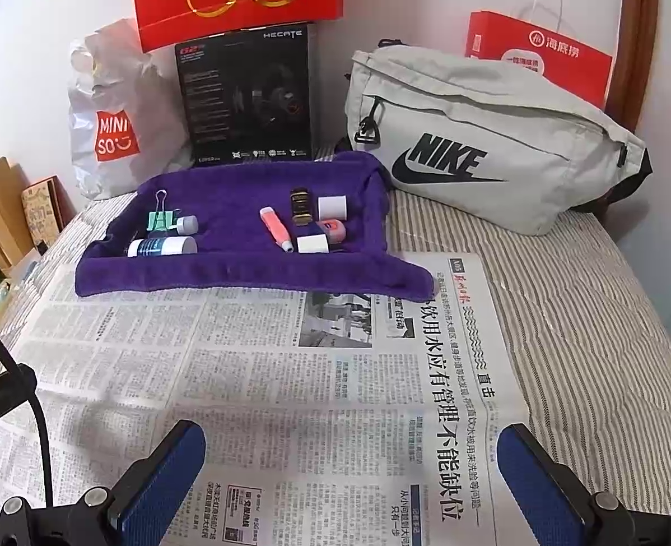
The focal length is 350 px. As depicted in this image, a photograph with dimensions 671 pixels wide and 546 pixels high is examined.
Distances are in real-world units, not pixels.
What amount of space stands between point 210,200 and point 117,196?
23.3 centimetres

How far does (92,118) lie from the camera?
0.428 meters

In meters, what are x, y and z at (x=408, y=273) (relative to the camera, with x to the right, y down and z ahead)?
(0.064, 0.000, 0.300)

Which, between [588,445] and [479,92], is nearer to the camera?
[588,445]

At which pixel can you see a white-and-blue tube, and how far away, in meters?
(161, 246), 0.331 meters

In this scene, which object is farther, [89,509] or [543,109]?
[543,109]

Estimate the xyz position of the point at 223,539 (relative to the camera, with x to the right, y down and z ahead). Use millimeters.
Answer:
(-75, 163, 161)

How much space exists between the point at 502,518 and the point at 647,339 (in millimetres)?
282

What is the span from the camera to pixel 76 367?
261 mm

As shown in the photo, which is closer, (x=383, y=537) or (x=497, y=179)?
(x=383, y=537)

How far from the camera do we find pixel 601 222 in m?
0.553

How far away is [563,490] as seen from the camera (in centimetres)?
5.7

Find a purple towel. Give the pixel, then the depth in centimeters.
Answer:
(232, 269), 31.8 centimeters

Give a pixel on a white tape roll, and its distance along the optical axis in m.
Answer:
[332, 206], 0.385 m

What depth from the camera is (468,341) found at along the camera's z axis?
27.2 centimetres

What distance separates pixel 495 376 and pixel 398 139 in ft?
1.017

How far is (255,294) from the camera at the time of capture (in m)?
0.326

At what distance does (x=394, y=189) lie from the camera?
474 mm

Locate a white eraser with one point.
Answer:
[313, 243]

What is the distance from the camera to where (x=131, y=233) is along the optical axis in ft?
1.303

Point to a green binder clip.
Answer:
[164, 219]

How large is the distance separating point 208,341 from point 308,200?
22.1 cm

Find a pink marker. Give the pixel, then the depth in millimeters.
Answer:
(275, 228), 380 millimeters
